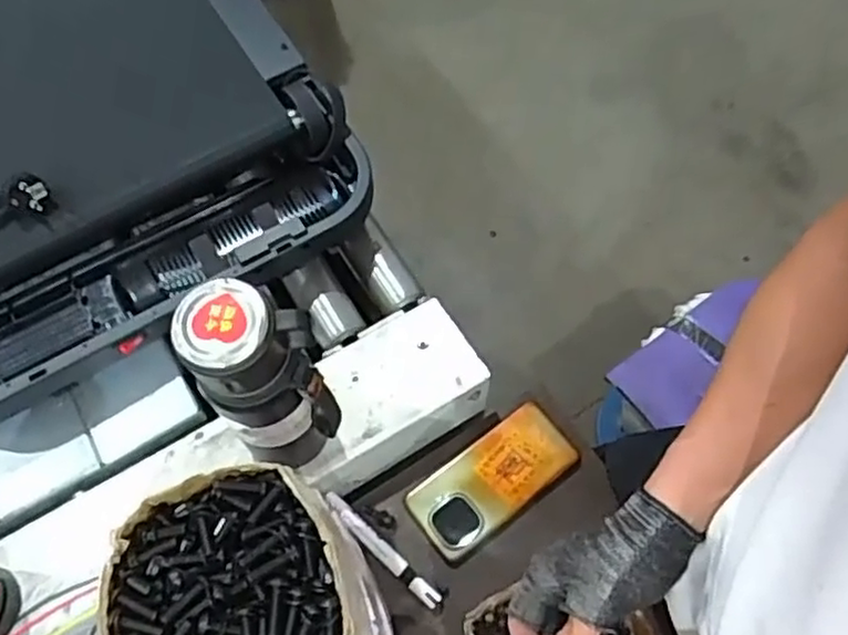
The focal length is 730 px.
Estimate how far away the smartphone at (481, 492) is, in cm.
70.6
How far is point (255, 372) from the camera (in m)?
0.529
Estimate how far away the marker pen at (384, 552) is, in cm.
67.9
